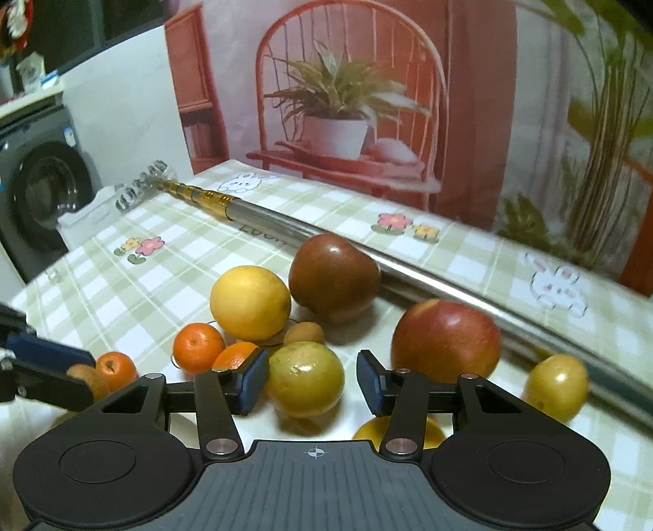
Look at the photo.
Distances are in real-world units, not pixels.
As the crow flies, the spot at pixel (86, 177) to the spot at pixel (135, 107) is 16.6 inches.
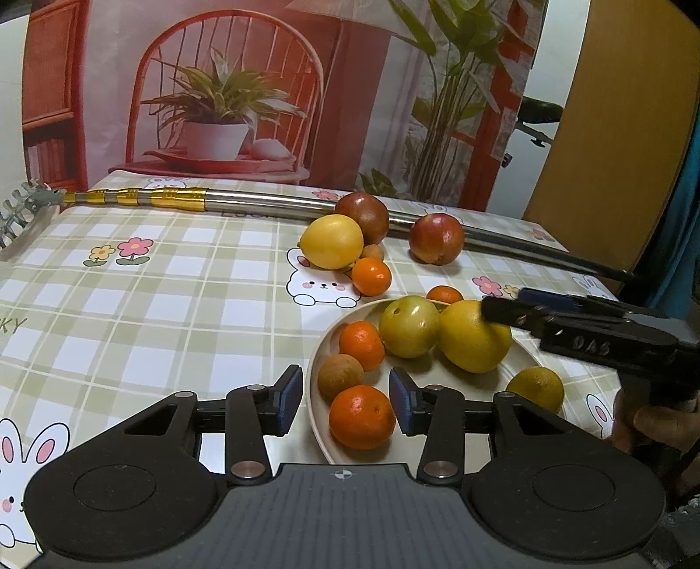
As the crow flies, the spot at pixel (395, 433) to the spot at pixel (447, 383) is 2.6 inches.
